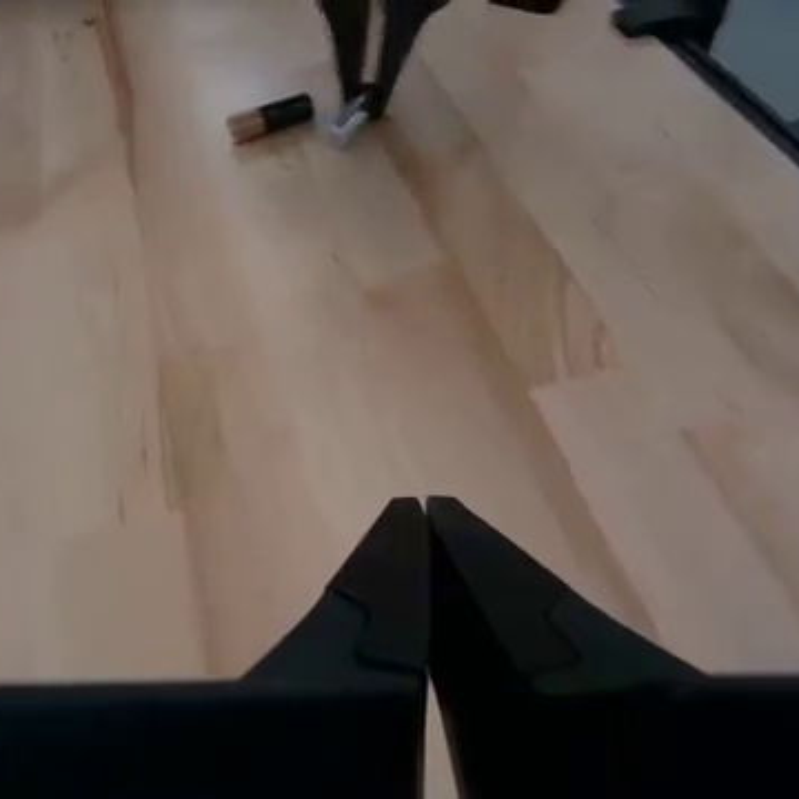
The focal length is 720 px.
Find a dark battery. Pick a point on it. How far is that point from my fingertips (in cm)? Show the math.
Where the fingertips would meet: at (428, 531), depth ≈ 11.0 cm
Dark battery: at (274, 116), depth ≈ 38.9 cm
Forward = object depth - fingertip depth = 38.9 - 11.0 = 27.9 cm
Right of the fingertips ≈ -5.8 cm
Down from the fingertips ≈ -17.6 cm
Straight-line distance = sqrt(forward^2 + right^2 + down^2) = sqrt(27.9^2 + (-5.8)^2 + (-17.6)^2) = 33.5 cm
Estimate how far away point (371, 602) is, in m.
0.071
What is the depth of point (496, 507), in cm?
25.4
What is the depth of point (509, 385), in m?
0.287
